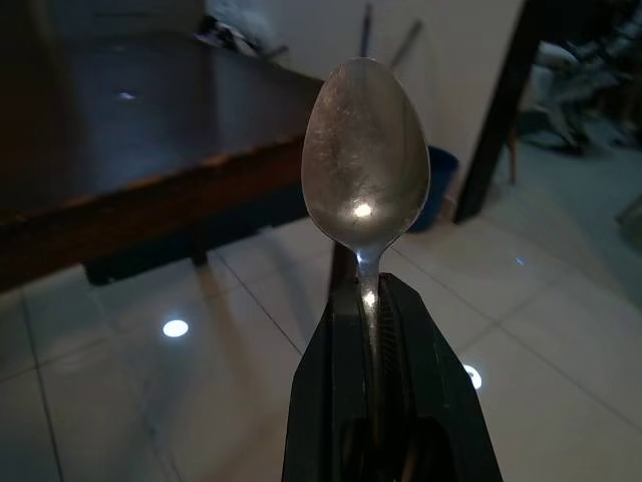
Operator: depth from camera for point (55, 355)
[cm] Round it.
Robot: 93 cm.
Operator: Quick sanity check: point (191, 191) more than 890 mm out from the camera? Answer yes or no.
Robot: No.
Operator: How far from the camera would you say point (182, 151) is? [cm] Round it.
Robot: 39 cm.
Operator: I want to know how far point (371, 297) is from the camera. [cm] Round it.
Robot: 9 cm.
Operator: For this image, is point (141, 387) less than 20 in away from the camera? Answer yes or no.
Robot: No.
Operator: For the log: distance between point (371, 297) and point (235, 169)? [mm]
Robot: 335 mm.
